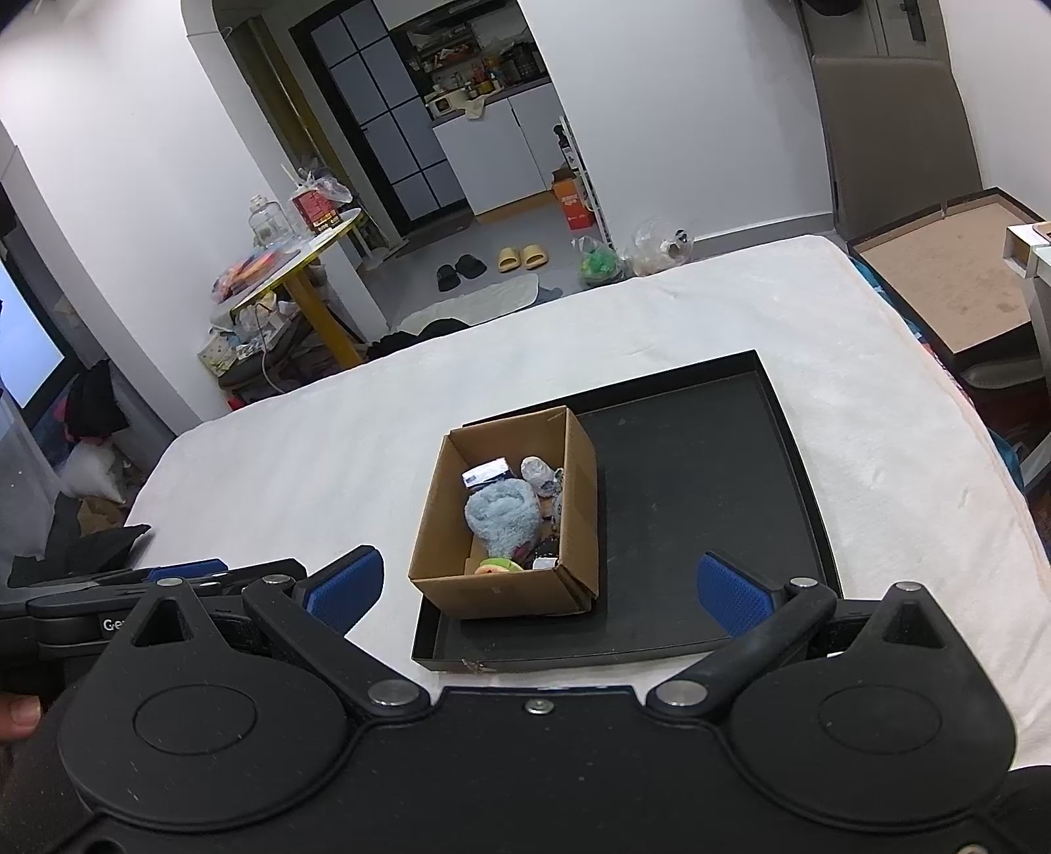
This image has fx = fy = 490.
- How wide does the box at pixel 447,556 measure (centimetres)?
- around 17.7 centimeters
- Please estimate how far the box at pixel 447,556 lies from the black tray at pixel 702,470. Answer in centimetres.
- around 28.9 centimeters
